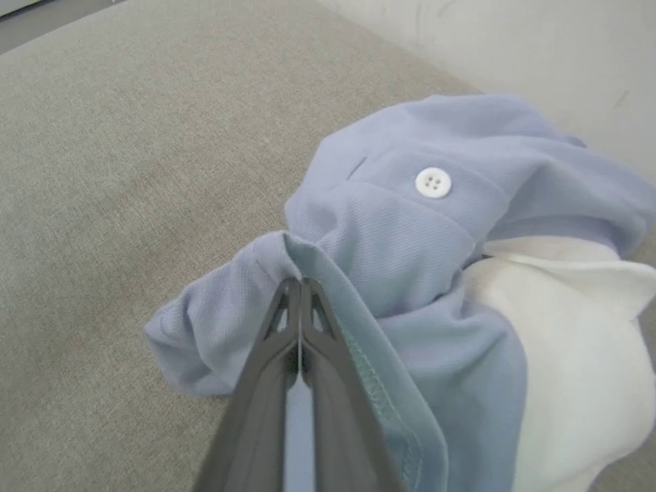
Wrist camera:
How far from the camera would you say the collar at (570,342) is? Give it in millimeters. Answer: Somewhere near 138 mm.
how far away is the button at (433,183) from the camera in this shot
Give it in millimeters. Answer: 128 mm or so.
quick check: the surface at (224,244) or the surface at (119,137) closer to cam? Answer: The surface at (224,244) is closer to the camera.
Depth to the surface at (469,230), please. Give it in millimeters. Answer: Maybe 125 mm.
Is the surface at (173,128) located more distant from the camera compared to the surface at (49,300)? (Y/N) Answer: Y
I'm trying to tell which is farther from the camera, the surface at (622,230) or the surface at (520,153). Answer: That would be the surface at (622,230).
